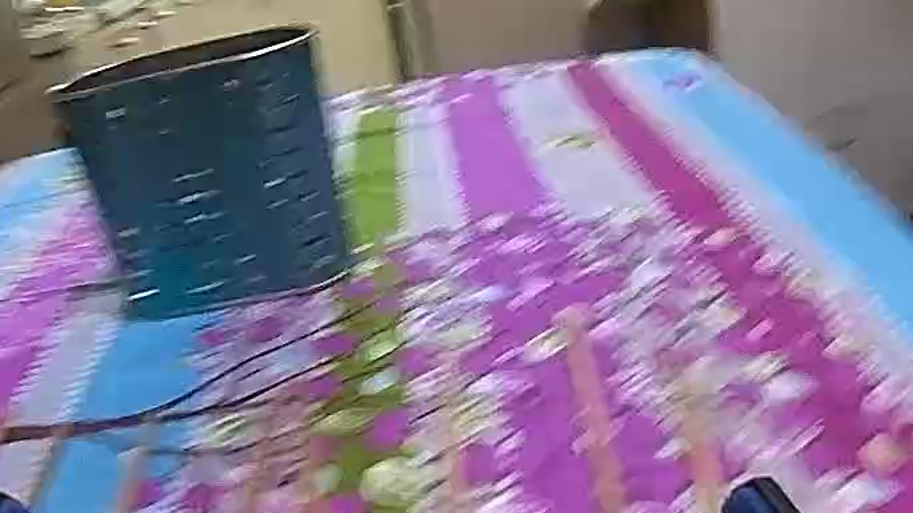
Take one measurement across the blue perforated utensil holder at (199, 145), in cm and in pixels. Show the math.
Actual size ≈ 13.4 cm
Edges: (98, 199), (329, 148)
Size in the image = √((329 − 98)² + (199 − 148)²) = 237 px
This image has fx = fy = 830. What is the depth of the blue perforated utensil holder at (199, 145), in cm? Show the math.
Depth = focal length × actual size / size in the image = 830 × 13.4 / 237 = 46.9 cm
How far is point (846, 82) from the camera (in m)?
1.596
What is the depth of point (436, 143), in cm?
66.1
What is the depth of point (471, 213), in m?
0.528
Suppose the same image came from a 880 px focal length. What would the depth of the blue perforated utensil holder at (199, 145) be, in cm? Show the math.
Depth = focal length × actual size / size in the image = 880 × 13.4 / 237 = 49.8 cm
